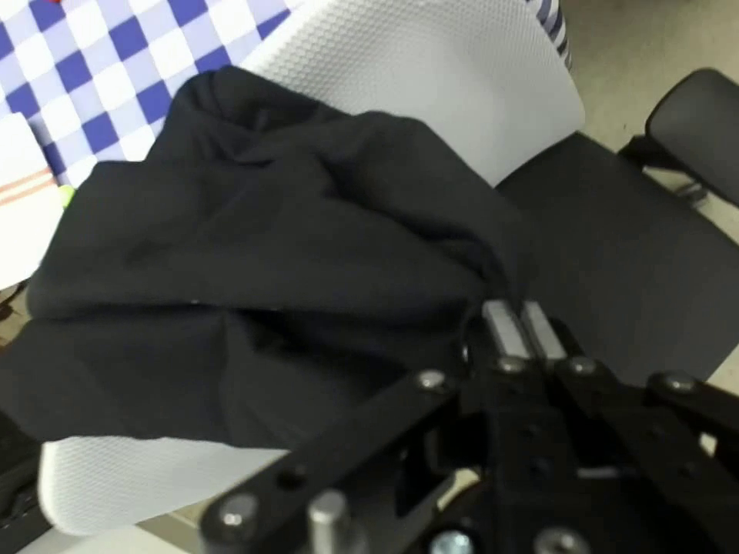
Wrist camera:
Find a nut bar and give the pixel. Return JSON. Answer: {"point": null}
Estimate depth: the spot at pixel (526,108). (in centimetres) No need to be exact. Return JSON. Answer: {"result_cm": 48}
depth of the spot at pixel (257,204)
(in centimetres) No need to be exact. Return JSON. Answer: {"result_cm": 20}
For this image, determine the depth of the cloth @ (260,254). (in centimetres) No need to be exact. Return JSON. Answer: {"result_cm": 20}
